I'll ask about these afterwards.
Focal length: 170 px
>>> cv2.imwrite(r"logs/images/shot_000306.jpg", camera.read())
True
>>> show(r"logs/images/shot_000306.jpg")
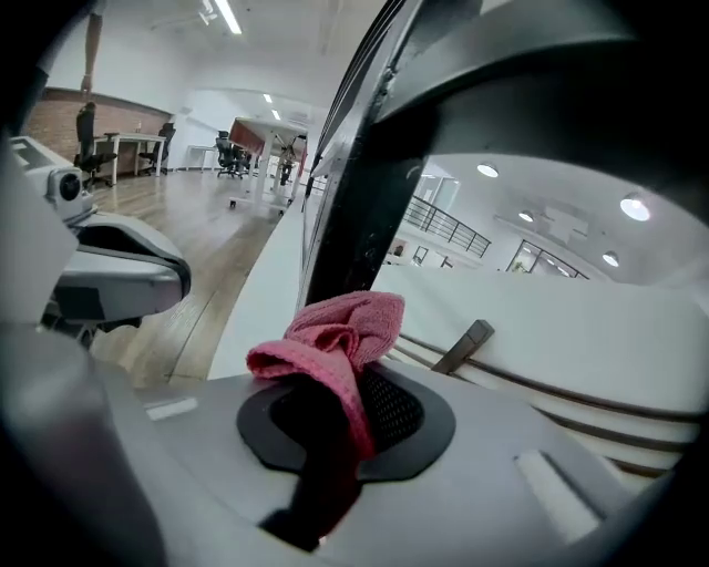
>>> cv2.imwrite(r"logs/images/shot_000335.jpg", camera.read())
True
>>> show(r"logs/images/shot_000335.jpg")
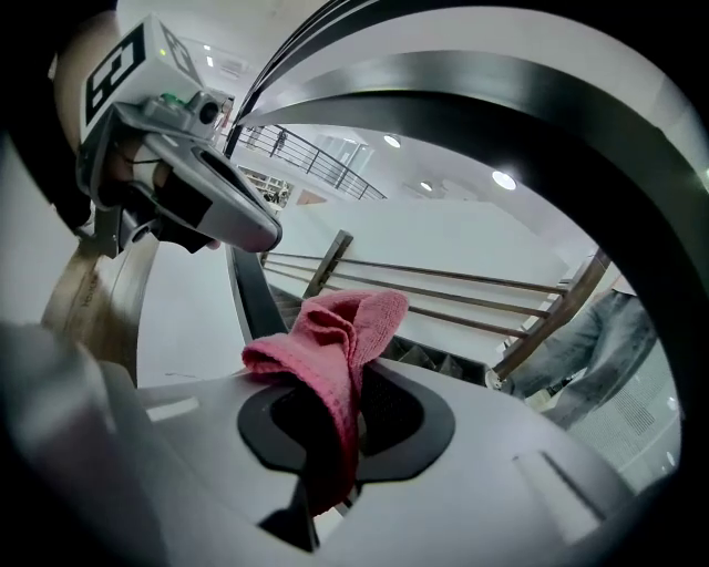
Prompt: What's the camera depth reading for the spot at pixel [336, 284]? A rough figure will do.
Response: The depth is 2.0 m.

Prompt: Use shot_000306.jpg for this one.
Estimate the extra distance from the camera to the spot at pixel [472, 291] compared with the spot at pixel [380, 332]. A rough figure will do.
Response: Depth difference is 1.2 m.

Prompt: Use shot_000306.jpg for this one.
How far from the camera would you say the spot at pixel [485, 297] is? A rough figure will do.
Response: About 1.1 m.

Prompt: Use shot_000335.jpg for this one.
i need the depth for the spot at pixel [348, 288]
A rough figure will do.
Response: Depth: 1.8 m.

